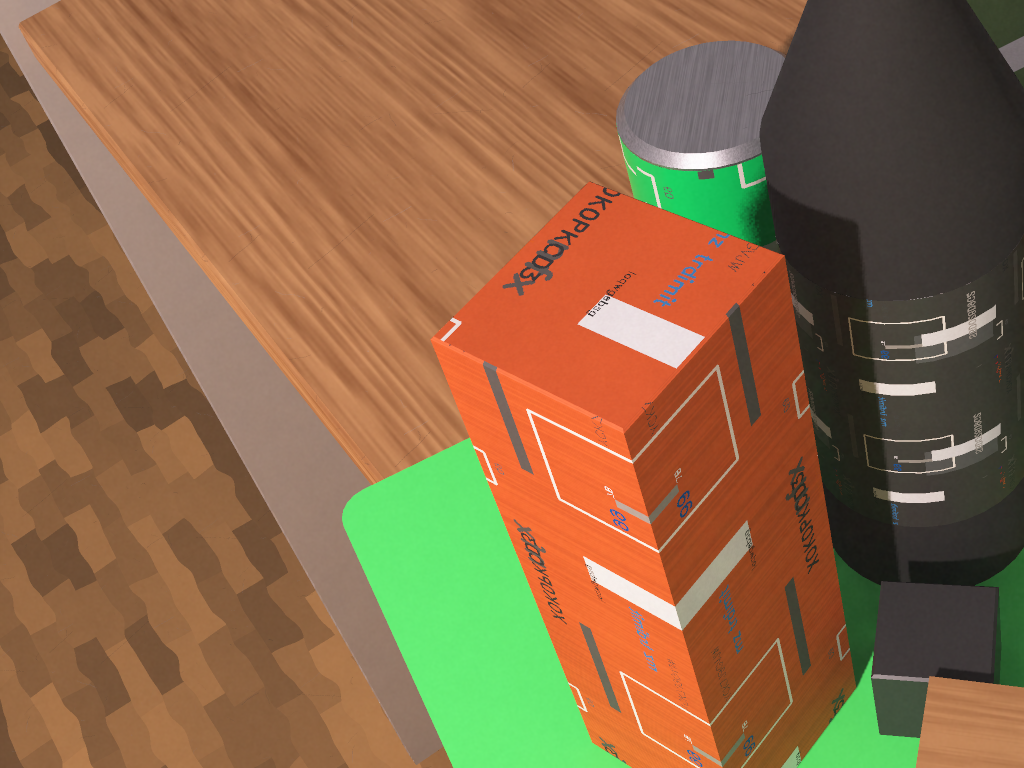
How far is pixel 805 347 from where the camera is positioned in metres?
0.52

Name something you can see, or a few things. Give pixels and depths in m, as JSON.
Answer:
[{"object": "block", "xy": [930, 646], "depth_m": 0.529}]

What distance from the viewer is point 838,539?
59.6 centimetres

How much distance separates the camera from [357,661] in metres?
1.52

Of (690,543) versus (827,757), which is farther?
(827,757)

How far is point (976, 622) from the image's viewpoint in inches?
20.89

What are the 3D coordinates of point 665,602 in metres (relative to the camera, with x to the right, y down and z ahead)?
(0.041, 0.059, 0.446)

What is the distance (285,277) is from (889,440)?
354 mm

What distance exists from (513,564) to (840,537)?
0.13 metres

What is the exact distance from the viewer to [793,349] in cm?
44.0

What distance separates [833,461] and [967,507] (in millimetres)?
46

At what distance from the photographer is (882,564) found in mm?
582

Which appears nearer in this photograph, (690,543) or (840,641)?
(690,543)

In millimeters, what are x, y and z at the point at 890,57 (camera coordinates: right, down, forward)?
(100, -86, 435)

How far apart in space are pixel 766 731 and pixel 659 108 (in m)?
0.24

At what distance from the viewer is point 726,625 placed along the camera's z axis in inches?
18.57

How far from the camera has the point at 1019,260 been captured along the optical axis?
0.49 m

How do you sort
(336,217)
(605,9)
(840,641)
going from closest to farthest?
(840,641)
(336,217)
(605,9)
